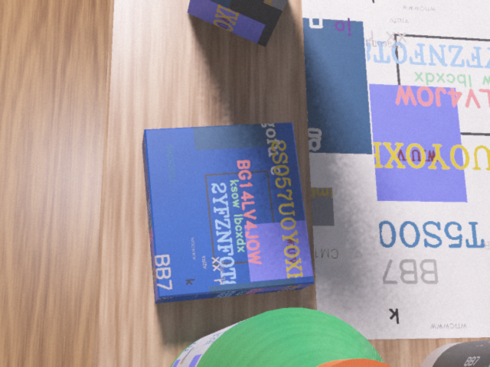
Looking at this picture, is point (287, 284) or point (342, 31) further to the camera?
point (342, 31)

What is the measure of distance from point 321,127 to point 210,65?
0.220 feet

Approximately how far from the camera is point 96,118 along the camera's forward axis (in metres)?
1.12

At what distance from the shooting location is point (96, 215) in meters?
1.08

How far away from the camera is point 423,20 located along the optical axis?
0.42 m

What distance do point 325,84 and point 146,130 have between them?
0.352ft

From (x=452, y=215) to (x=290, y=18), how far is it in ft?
0.45

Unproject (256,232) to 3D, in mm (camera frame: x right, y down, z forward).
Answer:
(6, 23, 343)

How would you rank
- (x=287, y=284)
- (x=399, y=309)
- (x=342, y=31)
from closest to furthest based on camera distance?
(x=287, y=284), (x=399, y=309), (x=342, y=31)

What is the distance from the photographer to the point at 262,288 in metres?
0.34

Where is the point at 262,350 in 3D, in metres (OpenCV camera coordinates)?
(0.005, 0.046, 0.202)

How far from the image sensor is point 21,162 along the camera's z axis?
1.08 m

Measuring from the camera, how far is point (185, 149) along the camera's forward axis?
0.35 meters

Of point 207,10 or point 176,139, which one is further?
point 207,10

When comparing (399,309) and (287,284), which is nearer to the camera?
(287,284)

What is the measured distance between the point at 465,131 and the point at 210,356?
243 millimetres

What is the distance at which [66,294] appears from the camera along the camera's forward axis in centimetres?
104.5

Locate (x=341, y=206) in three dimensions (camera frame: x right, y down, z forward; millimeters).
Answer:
(50, 12, 381)

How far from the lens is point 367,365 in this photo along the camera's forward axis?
0.540 ft

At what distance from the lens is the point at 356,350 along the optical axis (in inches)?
8.03

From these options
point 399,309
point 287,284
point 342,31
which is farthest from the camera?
point 342,31
